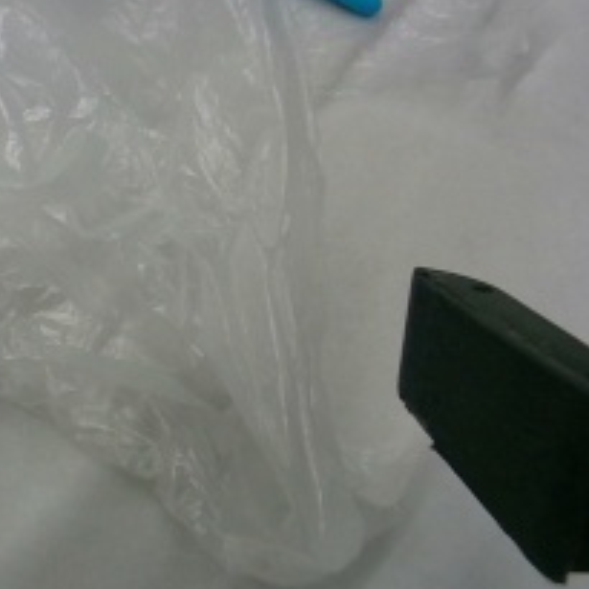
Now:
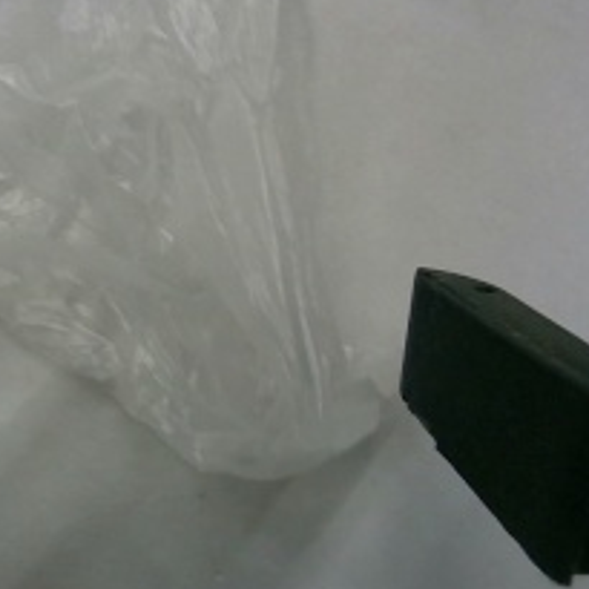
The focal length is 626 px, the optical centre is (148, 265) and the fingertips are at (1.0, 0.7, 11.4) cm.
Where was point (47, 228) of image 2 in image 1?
[95, 337]
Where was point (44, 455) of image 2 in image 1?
[93, 549]
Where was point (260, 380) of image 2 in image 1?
[284, 485]
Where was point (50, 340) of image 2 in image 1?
[100, 440]
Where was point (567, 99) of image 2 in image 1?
[577, 207]
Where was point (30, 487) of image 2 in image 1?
[80, 578]
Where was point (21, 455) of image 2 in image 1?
[72, 548]
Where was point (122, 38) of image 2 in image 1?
[158, 175]
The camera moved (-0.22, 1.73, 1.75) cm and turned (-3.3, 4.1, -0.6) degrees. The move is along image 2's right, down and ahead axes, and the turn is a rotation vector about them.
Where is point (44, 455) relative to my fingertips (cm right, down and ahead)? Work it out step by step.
Match in image 1: (93, 549)
Lens distortion: small
Without the rotation = (93, 549) rotated by (3.3, -4.1, 0.6) degrees = (47, 508)
Disparity in y = 508 - 455 = 53 px
Pixels from centre = 508 - 265 = 243 px
Depth = (focal length * move down - pixels from centre * move ahead) / disparity = (626 * 1.73 - 243 * 1.75) / 53 = (1082.98 - 425.25) / 53 = 657.73 / 53 = 12.4 cm
Right of the camera = (x - centre x) * depth / focal length = (44 - 148) * 12.4 / 626 = -2.1 cm
Down from the camera = (y - centre y) * depth / focal length = (455 - 265) * 12.4 / 626 = 3.8 cm
Offset = (right, down, depth) - fingertips = (-2.1, 3.8, 12.4) - (1.0, 0.7, 11.4) = (-3.1, 3.1, 1.0) cm
If I closed now, would that point be between the fingertips? no
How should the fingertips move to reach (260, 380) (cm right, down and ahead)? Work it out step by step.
Match in image 1: (284, 485)
Lens distortion: small
Without the rotation = (284, 485) rotated by (3.3, -4.1, 0.6) degrees = (234, 444)
Disparity in y = 444 - 380 = 64 px
Pixels from centre = 444 - 265 = 179 px
Depth = (focal length * move down - pixels from centre * move ahead) / disparity = (626 * 1.73 - 179 * 1.75) / 64 = (1082.98 - 313.25) / 64 = 769.73 / 64 = 12.0 cm
Right of the camera = (x - centre x) * depth / focal length = (260 - 148) * 12.0 / 626 = 2.1 cm
Down from the camera = (y - centre y) * depth / focal length = (380 - 265) * 12.0 / 626 = 2.2 cm
Offset = (right, down, depth) - fingertips = (2.1, 2.2, 12.0) - (1.0, 0.7, 11.4) = (1.1, 1.5, 0.6) cm
If I closed now, would that point be between the fingertips? maybe
